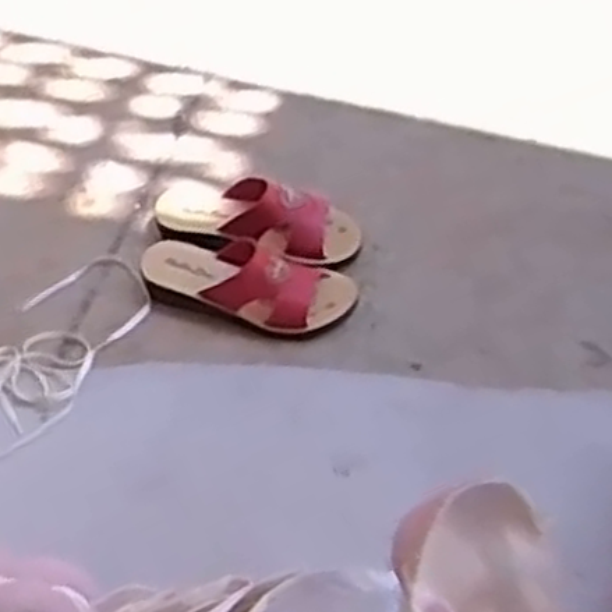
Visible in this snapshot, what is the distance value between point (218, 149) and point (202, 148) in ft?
0.07

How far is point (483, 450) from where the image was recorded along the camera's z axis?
42.32 inches

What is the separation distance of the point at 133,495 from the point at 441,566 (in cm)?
64.6

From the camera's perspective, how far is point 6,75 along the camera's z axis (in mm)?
1438

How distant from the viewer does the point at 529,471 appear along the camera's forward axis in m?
1.08

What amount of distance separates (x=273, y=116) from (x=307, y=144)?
0.244 feet

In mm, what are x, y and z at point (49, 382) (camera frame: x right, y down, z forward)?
(-265, 79, 1102)

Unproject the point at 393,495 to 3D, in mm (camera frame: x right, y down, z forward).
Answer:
(85, 186, 1068)

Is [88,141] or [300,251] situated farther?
[88,141]

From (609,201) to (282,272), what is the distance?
0.38 metres

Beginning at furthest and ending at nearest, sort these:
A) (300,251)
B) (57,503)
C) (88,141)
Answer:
(88,141)
(300,251)
(57,503)

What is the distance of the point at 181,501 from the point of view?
3.561 feet

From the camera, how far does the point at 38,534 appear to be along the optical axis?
1068 millimetres

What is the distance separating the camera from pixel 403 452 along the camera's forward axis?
106.6 centimetres

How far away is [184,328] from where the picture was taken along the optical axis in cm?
117.0

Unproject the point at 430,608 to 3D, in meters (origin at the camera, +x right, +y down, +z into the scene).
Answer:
(0.055, 0.136, 0.492)

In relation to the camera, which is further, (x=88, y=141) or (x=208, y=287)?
(x=88, y=141)

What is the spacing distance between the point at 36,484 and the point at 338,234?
42.1cm

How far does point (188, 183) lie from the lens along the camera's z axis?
129.4 centimetres

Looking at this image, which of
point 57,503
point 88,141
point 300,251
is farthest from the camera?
point 88,141

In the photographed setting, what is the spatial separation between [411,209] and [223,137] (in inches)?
10.77

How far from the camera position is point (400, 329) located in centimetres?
130.3
